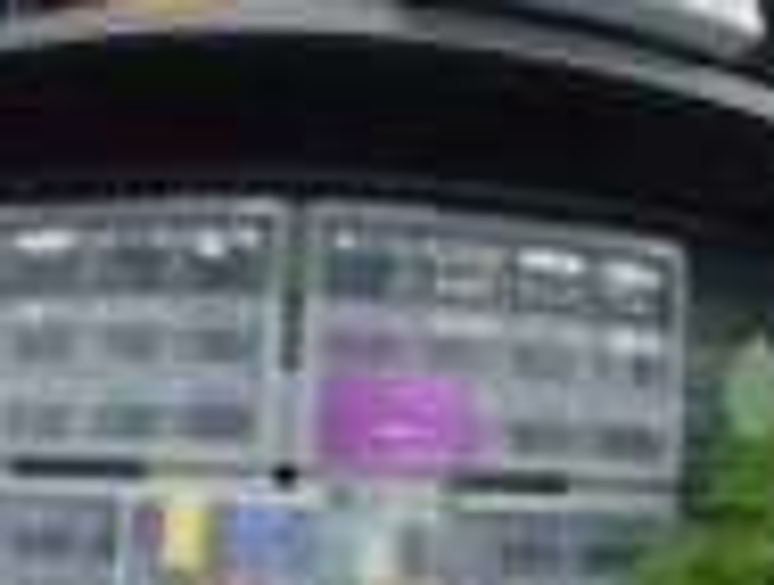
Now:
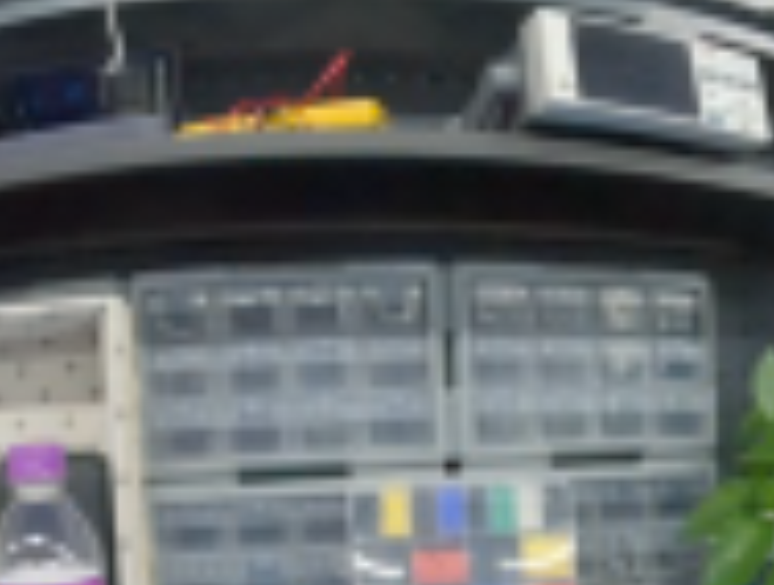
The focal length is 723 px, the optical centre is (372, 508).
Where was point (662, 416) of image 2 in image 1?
[602, 430]
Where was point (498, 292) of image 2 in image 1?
[368, 242]
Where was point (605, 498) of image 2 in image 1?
[505, 538]
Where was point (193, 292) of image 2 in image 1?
out of view
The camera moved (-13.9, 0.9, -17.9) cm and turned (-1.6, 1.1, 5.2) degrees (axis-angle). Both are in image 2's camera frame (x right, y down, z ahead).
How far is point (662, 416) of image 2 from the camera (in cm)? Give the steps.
Same point in image 1: (602, 430)
Lens distortion: too large to triangulate
Depth by eye ≈ 66.3 cm
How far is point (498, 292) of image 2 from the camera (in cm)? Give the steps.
Same point in image 1: (368, 242)
Lens distortion: too large to triangulate
Depth by eye ≈ 62.2 cm
